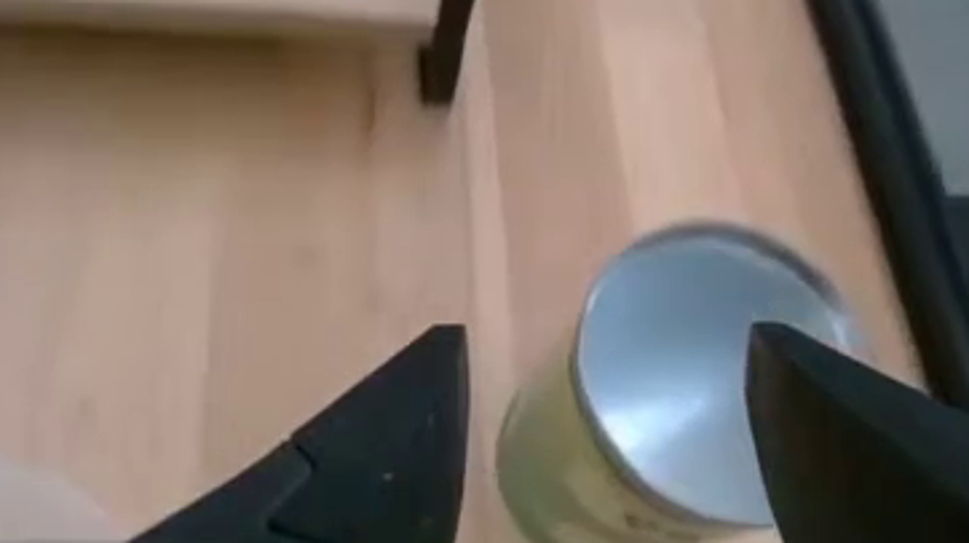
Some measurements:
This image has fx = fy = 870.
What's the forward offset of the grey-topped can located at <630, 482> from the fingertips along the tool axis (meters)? 0.049
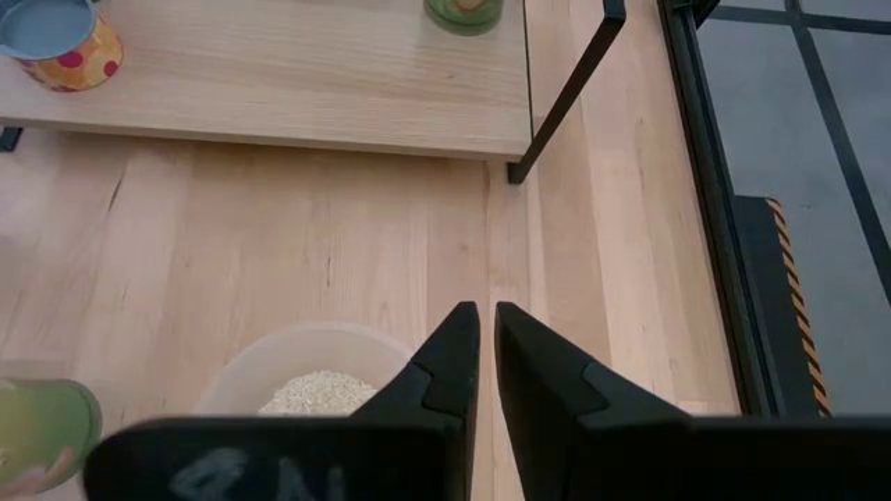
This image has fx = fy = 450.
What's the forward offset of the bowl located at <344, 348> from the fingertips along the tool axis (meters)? 0.157
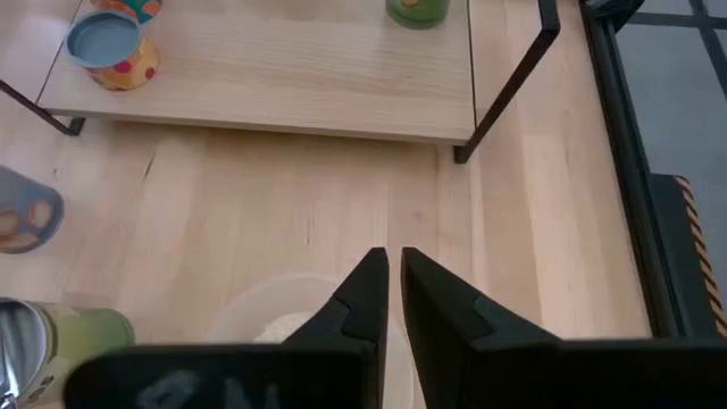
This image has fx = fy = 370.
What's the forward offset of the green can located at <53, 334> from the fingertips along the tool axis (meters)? 0.085
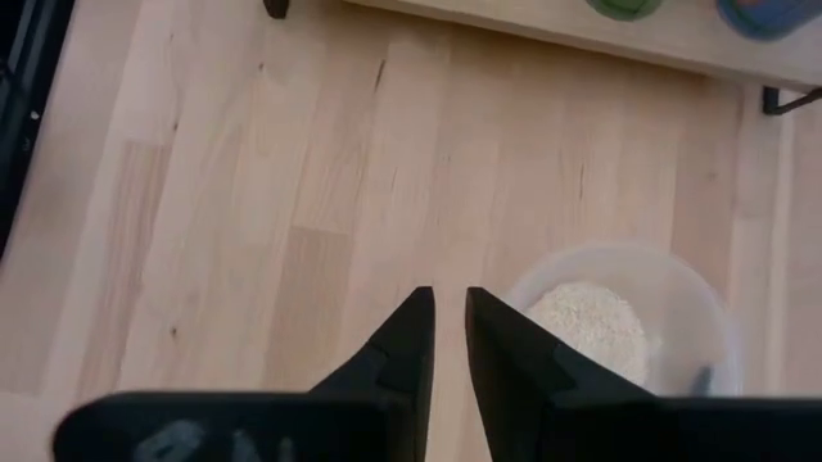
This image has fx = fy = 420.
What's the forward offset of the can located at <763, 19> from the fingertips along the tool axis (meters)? 0.210
